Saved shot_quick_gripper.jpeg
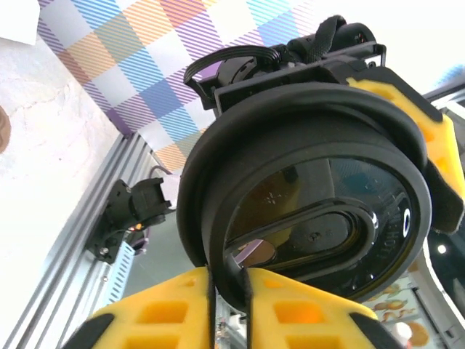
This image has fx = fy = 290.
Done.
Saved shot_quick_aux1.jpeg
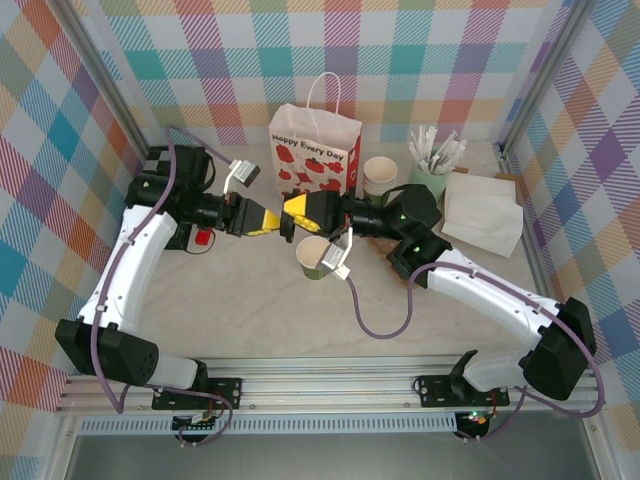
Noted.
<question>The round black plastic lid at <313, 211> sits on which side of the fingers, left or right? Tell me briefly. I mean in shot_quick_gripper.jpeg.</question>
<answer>Confirmed: right.</answer>
